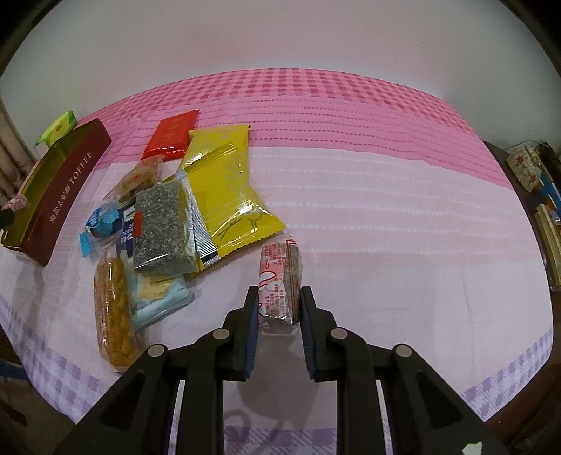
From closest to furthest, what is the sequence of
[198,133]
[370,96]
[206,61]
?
[198,133], [370,96], [206,61]

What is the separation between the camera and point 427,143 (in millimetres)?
223

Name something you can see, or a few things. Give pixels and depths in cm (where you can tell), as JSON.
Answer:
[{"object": "pink tablecloth", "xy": [385, 227], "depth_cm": 16.0}, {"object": "clear-wrapped snack", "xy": [281, 277]}]

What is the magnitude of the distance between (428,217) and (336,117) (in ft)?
0.551

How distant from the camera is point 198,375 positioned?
0.055m

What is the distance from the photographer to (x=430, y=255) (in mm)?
147

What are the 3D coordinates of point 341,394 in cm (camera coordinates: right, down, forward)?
(2.0, 5.0, 5.4)

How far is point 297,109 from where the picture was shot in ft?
0.822

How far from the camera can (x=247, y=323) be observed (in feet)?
0.276

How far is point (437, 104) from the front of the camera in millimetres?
310

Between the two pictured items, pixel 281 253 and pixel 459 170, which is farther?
pixel 459 170

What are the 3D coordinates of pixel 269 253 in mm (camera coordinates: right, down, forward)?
(-6, 8, 117)

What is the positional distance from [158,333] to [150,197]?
0.307 ft

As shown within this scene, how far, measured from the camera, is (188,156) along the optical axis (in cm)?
18.4

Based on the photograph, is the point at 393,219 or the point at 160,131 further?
the point at 160,131

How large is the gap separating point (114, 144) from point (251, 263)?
0.309m

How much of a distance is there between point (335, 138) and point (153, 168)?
0.617ft

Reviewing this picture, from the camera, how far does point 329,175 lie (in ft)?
0.615
